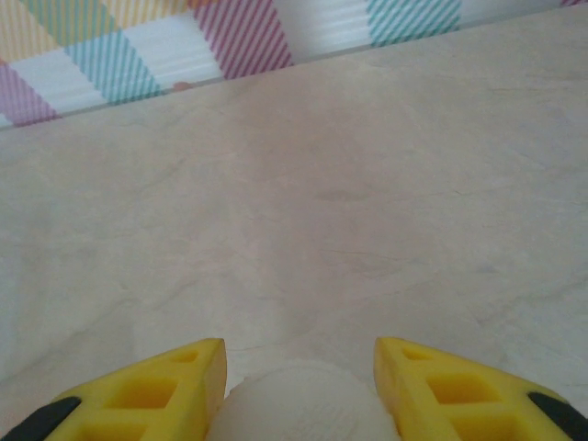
- farther from camera: the point at 278,353 or the point at 55,284?
= point at 55,284
- How far is the point at 557,28 from the point at 294,161 (cm)?
= 25.8
- How far does the point at 566,359 lie from the point of view of this shot (cm)?
= 18.9
- Can you measure the point at 55,284 to the point at 278,353 (cm)?
= 32.9
- the camera and the point at 294,161 more than 60 cm apart? (Y/N)
= N.
- depth from camera for the point at 55,362
(Unit: cm)
= 28.3
- Give me the depth of the point at 107,243. (Unit: cm)
= 33.8
